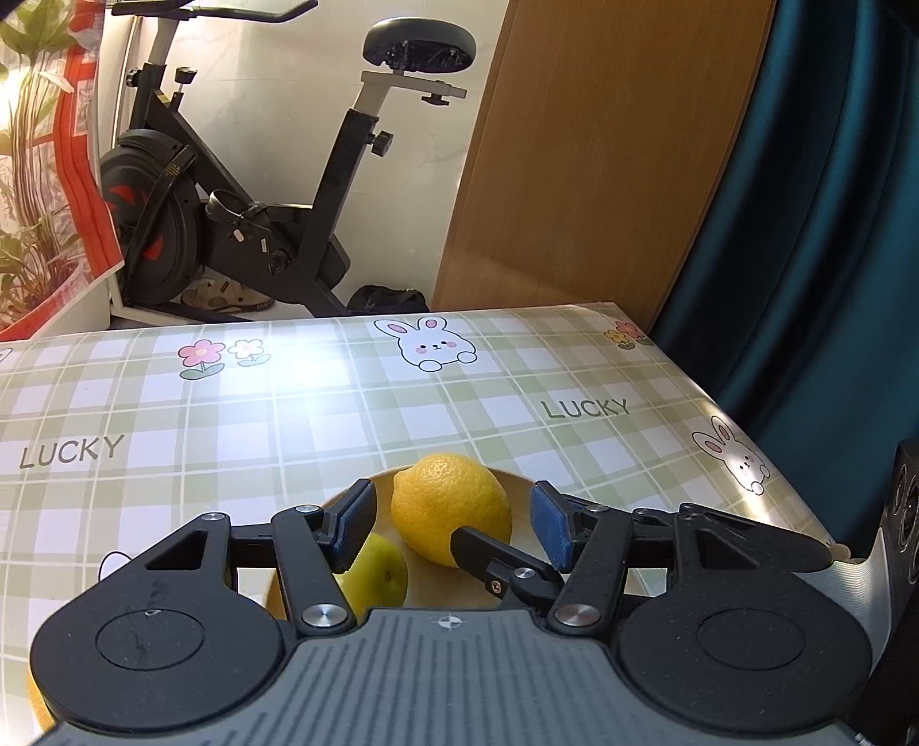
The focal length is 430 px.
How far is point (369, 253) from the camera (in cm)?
123.4
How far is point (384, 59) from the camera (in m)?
0.590
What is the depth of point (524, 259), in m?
0.536
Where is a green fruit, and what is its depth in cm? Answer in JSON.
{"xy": [378, 576], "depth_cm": 16.7}
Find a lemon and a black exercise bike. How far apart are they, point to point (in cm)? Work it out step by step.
Lemon: pixel (445, 493), depth ≈ 19.4 cm
Black exercise bike: pixel (285, 252), depth ≈ 88.6 cm
Gap in the image plane ≈ 50.9 cm
Depth gap = 88.6 − 19.4 = 69.2 cm
Distance = √(gap in the image plane² + depth gap²) = √(50.9² + 69.2²) = 85.9 cm
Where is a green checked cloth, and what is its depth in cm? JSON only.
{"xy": [132, 434], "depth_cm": 23.2}
